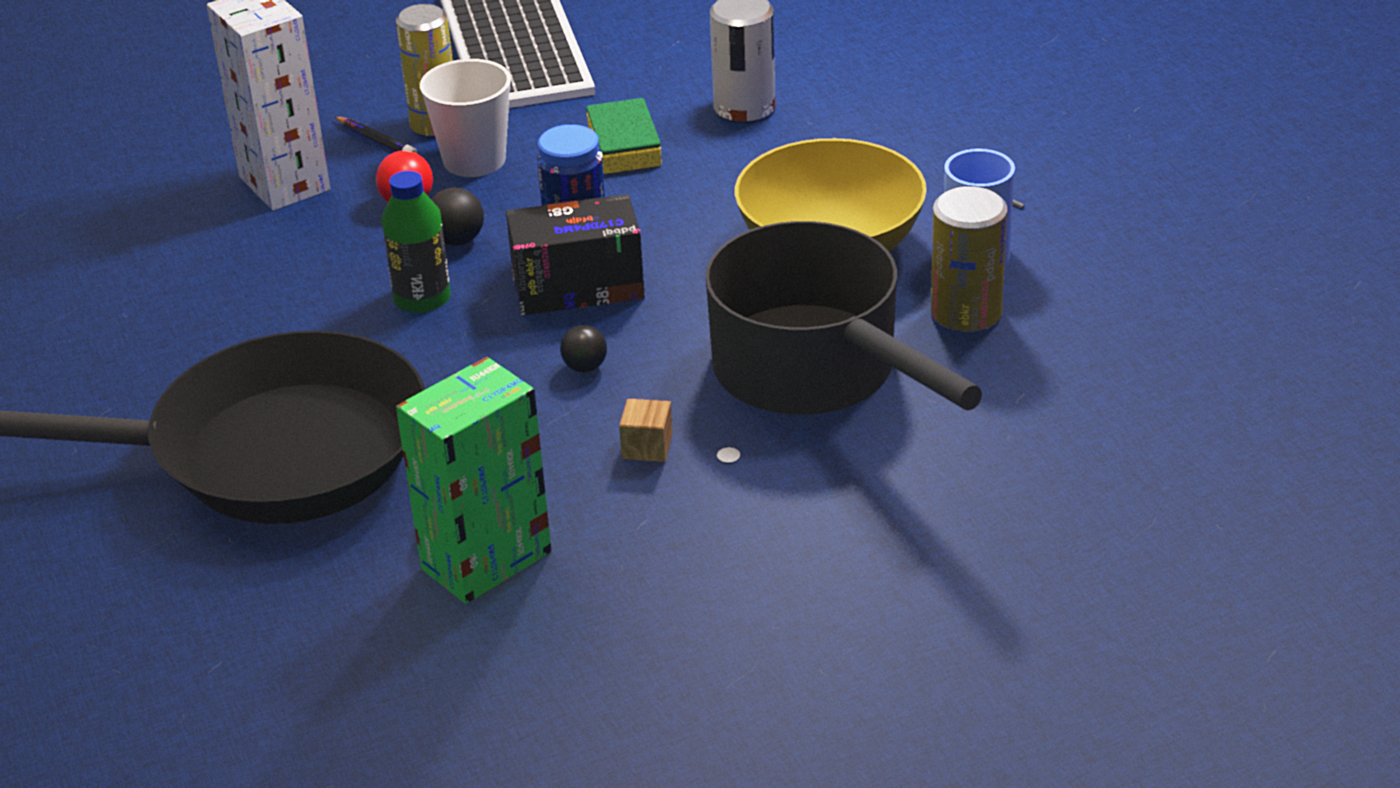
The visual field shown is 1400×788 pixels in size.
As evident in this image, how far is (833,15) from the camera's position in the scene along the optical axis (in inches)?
102.43

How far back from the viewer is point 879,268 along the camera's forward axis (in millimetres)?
2071

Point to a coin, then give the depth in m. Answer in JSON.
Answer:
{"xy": [728, 455], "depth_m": 1.977}

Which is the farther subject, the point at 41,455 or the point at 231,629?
the point at 41,455

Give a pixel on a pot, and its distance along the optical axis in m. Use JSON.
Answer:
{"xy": [812, 294], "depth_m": 2.139}

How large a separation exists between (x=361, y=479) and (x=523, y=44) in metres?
0.788

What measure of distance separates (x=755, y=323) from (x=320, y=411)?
0.402 m

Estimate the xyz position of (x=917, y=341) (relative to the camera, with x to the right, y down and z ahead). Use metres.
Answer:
(0.200, -0.048, 2.101)

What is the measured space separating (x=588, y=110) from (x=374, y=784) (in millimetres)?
927

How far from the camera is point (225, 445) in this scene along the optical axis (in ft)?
6.605

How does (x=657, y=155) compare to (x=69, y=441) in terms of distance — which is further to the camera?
(x=657, y=155)

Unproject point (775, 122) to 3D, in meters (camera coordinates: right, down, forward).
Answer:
(0.080, -0.287, 2.420)

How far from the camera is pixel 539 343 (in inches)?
83.55

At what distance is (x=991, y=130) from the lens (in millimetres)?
2390

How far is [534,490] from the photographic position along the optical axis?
183.9cm

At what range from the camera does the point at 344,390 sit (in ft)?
6.791

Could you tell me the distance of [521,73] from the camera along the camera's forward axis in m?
2.490

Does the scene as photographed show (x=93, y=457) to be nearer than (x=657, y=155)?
Yes

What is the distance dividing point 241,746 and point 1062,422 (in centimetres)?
75.6
